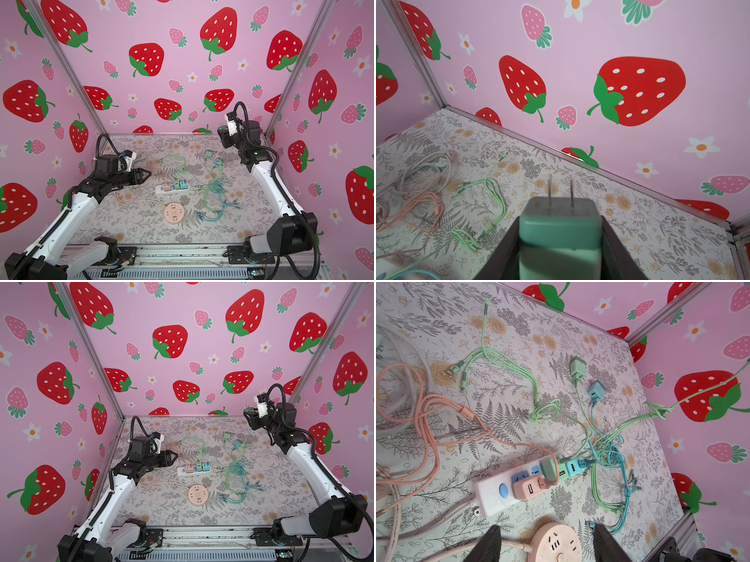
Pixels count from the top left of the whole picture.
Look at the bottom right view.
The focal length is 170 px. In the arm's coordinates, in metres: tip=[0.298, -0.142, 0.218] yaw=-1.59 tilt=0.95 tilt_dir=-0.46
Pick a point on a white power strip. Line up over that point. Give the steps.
White power strip: at (488, 494)
Spot straight below the gripper: (477, 517)
Offset right in the image ≈ 0.006 m
Offset up in the image ≈ 0.030 m
Image right, in the arm's axes = (cos(yaw), sin(yaw)) = (cos(-1.59), sin(-1.59)) = (-0.019, -1.000)
Image up, in the arm's axes = (-sin(yaw), cos(yaw)) = (1.000, -0.019)
Move = offset right · image right + offset up · image up = 0.006 · (-0.019, -1.000) + 0.030 · (1.000, -0.019) = (0.030, -0.007) m
New position = tip + move = (0.298, -0.142) + (0.030, -0.007) = (0.328, -0.149) m
Length of the move = √(0.030² + (-0.007)²) = 0.031 m
Lined up already (within 0.02 m)? 0.031 ≥ 0.02, so no
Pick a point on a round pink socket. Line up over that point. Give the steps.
Round pink socket: at (555, 552)
Spot straight below the gripper: (477, 517)
Offset right in the image ≈ 0.131 m
Offset up in the image ≈ -0.056 m
Image right, in the arm's axes = (cos(yaw), sin(yaw)) = (cos(-1.59), sin(-1.59)) = (-0.019, -1.000)
Image up, in the arm's axes = (-sin(yaw), cos(yaw)) = (1.000, -0.019)
Move = offset right · image right + offset up · image up = 0.131 · (-0.019, -1.000) + (-0.056) · (1.000, -0.019) = (-0.058, -0.130) m
New position = tip + move = (0.298, -0.142) + (-0.058, -0.130) = (0.240, -0.272) m
Length of the move = √((-0.058)² + (-0.130)²) = 0.142 m
Lined up already (within 0.02 m)? 0.142 ≥ 0.02, so no
